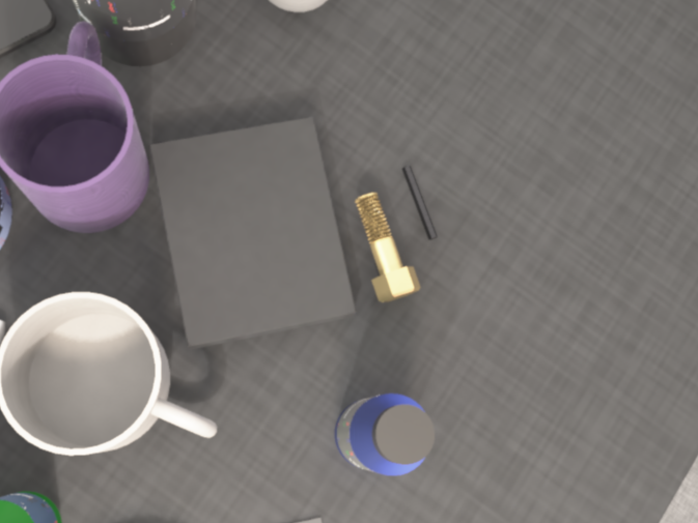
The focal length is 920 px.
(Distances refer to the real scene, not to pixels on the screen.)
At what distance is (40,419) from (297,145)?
232mm

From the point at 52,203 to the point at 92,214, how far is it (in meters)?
0.034

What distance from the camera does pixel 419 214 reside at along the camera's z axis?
2.001 ft

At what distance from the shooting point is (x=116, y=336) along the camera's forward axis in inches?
22.44

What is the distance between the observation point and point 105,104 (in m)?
0.556

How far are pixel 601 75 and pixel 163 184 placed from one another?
314 millimetres

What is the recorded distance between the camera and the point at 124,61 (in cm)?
60.1

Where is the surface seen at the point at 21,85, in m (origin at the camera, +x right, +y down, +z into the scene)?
(-0.182, -0.098, 0.508)

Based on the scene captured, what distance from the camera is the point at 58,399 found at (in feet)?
1.833

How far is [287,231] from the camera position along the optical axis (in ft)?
1.891

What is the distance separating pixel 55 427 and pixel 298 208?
0.656 feet

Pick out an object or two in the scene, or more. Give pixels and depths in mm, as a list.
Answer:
- bottle (385,434): 458 mm
- bolt (385,253): 585 mm
- box (251,232): 573 mm

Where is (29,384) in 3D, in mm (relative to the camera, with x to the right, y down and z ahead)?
(-195, 75, 558)

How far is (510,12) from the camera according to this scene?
2.128 ft

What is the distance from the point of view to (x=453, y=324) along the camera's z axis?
60.2 centimetres
